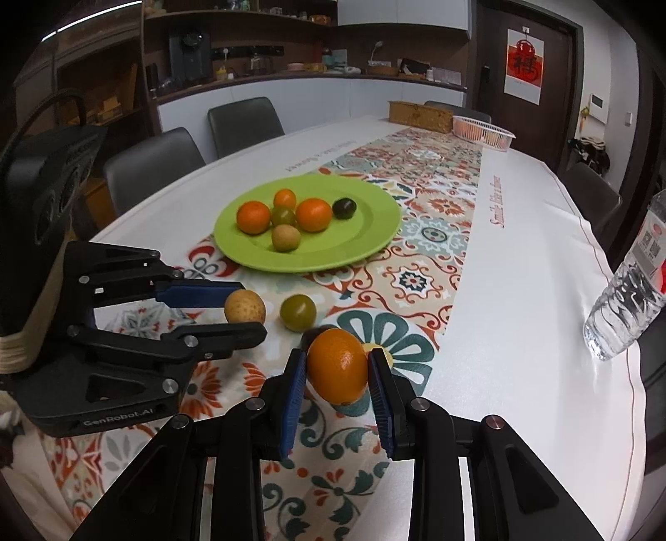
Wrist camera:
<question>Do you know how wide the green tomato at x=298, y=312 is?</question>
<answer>2.7 centimetres</answer>
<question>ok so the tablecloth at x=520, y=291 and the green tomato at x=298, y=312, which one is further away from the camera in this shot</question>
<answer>the tablecloth</answer>
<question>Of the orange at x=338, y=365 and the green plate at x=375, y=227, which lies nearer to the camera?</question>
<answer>the orange</answer>
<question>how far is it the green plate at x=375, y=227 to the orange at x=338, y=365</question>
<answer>18.9 centimetres</answer>
